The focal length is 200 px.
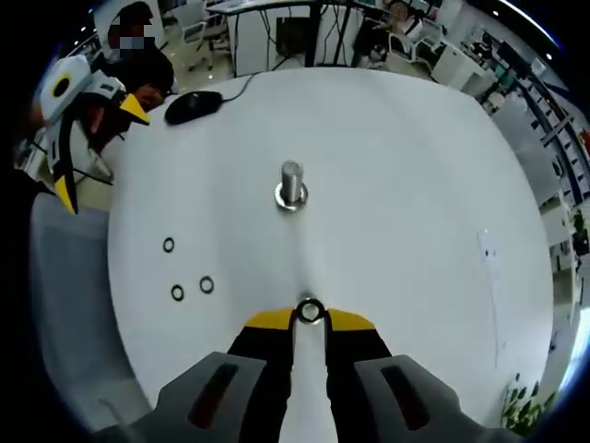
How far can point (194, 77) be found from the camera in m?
1.389

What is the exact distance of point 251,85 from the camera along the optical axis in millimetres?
291

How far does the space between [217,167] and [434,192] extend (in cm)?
31.2

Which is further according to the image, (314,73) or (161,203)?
(314,73)

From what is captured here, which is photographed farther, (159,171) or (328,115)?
(328,115)

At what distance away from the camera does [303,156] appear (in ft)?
0.795

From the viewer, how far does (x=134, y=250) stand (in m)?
0.187

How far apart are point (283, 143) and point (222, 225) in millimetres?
134

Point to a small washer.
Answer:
[308, 310]

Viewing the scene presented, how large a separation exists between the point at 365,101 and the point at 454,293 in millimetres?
347

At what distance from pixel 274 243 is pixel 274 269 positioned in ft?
0.090

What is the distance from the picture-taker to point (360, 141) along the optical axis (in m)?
0.260

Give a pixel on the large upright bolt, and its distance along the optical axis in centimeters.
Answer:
(292, 185), 17.0 centimeters

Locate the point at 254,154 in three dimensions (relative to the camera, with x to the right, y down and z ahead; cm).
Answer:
(-6.1, -9.2, 23.9)

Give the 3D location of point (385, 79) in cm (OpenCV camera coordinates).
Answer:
(19.8, -34.4, 33.6)

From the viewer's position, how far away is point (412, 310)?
189 mm

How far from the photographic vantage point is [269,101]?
277mm

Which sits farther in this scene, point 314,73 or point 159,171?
point 314,73

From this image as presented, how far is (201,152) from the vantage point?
0.236m
